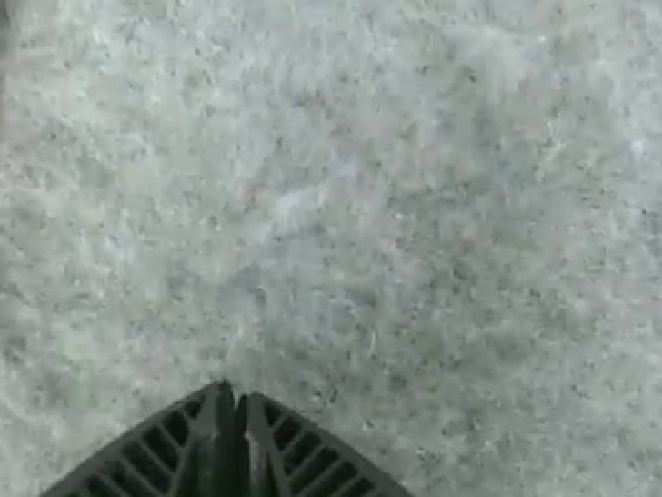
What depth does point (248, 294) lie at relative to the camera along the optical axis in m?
0.15

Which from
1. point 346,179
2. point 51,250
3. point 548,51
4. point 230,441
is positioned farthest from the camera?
point 548,51

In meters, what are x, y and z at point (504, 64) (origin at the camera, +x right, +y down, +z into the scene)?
(0.037, -0.039, 0.181)

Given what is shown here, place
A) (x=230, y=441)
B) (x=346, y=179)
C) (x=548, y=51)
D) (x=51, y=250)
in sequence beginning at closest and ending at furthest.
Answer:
(x=230, y=441)
(x=51, y=250)
(x=346, y=179)
(x=548, y=51)

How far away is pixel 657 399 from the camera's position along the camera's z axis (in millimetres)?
171

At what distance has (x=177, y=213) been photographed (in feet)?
0.49

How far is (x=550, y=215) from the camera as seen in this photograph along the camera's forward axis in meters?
0.17

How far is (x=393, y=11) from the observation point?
17.6cm

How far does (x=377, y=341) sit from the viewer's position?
0.16 meters

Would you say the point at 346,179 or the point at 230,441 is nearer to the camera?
the point at 230,441

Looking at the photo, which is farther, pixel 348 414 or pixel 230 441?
pixel 348 414

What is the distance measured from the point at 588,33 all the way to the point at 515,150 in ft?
0.11

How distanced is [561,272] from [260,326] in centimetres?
6.5

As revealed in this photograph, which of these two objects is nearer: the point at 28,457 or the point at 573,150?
the point at 28,457

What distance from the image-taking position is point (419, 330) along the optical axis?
6.27 inches

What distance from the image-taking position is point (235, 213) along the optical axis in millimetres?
153

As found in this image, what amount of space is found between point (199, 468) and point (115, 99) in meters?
0.07

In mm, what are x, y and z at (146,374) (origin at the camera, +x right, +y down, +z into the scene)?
(-32, 22, 140)

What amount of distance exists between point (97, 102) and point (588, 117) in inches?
4.08

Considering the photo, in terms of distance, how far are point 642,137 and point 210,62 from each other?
0.10 m

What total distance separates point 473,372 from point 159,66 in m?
0.08

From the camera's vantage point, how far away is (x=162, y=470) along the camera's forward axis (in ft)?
0.34

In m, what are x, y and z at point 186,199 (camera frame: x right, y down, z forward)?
(-0.027, -0.009, 0.151)
